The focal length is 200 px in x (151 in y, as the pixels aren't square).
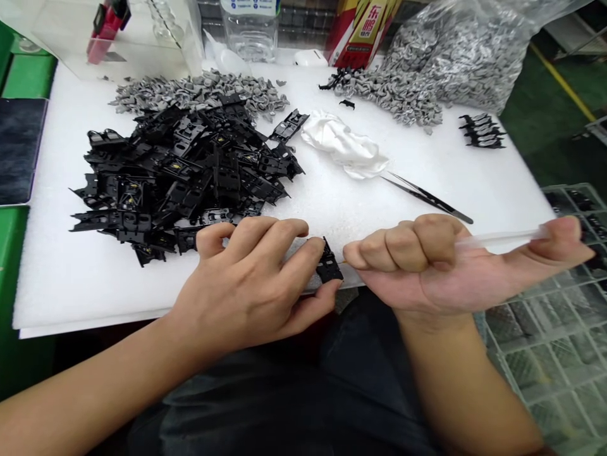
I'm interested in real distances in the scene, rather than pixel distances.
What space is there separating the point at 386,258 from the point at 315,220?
9.0 cm

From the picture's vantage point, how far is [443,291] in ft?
0.485

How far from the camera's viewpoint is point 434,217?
0.134m

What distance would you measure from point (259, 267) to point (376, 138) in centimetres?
26.2

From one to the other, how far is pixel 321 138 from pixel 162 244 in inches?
8.42

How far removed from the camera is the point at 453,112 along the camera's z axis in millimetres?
305

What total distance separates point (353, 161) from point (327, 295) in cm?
18.6

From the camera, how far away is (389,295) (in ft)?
0.582

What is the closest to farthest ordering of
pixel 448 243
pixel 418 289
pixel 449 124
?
pixel 448 243 < pixel 418 289 < pixel 449 124

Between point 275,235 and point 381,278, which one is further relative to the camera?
point 381,278

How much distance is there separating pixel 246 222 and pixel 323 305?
0.110 metres

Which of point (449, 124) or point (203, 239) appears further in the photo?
point (449, 124)

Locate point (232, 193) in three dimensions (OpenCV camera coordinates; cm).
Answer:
(-6.0, -3.9, 16.8)

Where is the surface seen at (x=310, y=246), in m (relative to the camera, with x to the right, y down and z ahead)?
(0.005, 0.019, 0.158)

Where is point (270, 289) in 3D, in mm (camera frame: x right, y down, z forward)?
(-22, 53, 129)

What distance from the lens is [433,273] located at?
6.16 inches

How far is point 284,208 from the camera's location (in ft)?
0.697

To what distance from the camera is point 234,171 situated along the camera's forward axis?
17.1 centimetres

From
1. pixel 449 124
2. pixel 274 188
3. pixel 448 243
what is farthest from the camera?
pixel 449 124

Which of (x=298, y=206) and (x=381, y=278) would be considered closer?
(x=381, y=278)

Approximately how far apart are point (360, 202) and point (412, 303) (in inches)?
5.47

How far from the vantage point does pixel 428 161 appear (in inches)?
10.64

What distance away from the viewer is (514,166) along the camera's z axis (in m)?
0.293
